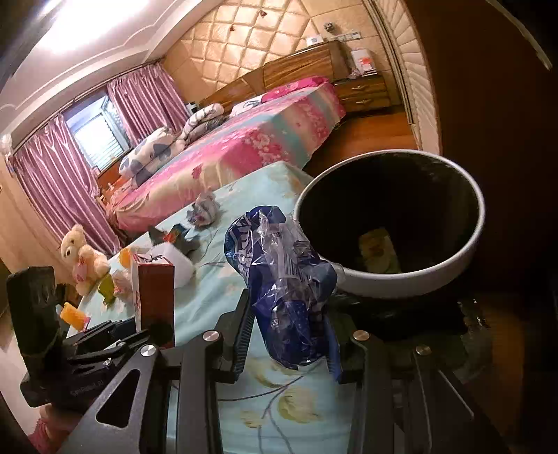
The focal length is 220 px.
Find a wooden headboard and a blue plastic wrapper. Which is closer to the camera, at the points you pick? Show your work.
Wooden headboard: pixel (322, 59), depth ≈ 160.2 cm
Blue plastic wrapper: pixel (289, 283), depth ≈ 10.0 cm
Comparison: 10.0 < 160.2
Closer to the camera: blue plastic wrapper
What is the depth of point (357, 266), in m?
0.299
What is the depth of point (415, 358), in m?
0.064
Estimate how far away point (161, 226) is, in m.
0.504
